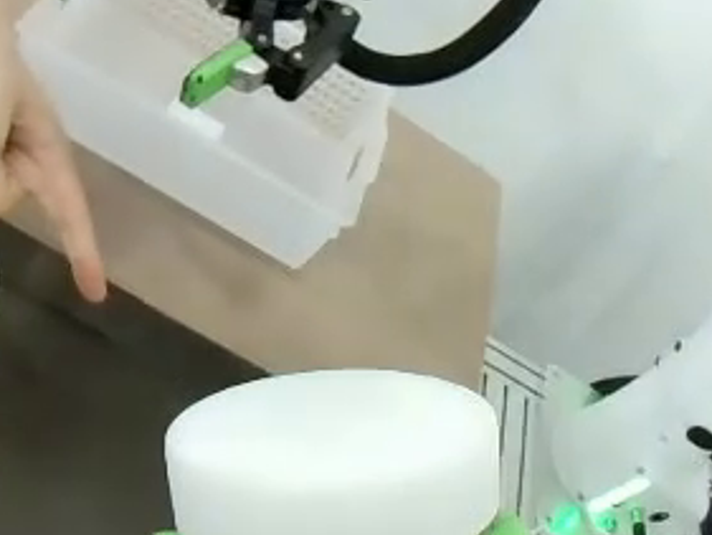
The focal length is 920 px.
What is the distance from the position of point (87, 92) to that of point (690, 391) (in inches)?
24.69

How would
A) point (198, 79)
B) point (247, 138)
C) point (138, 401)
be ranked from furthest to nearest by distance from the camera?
point (247, 138)
point (138, 401)
point (198, 79)

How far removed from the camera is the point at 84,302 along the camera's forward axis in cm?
57.8

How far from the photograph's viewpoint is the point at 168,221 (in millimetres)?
684

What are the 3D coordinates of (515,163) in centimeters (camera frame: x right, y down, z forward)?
(30.2, -19.7, 171.6)

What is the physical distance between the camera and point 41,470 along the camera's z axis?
1.643 ft

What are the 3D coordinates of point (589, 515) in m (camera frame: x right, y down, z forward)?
(0.252, 0.263, 0.939)

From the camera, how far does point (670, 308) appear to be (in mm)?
1823

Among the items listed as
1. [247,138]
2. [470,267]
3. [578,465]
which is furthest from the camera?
[578,465]

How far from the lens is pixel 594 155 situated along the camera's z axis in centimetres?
166.8

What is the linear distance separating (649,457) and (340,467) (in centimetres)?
85.6

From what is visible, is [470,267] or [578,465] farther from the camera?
[578,465]

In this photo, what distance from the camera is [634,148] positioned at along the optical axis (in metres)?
1.64

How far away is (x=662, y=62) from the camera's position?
59.87 inches

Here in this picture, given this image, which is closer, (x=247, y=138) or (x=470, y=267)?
(x=247, y=138)

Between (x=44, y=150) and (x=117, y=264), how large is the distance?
132mm

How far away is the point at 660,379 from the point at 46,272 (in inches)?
24.50

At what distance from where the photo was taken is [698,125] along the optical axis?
157.4 centimetres

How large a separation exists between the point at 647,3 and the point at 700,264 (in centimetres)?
55.7

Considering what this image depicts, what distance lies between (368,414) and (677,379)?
2.683 ft

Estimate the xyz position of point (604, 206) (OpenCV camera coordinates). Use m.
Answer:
(0.477, -0.119, 1.723)

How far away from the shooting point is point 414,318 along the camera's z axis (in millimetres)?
770
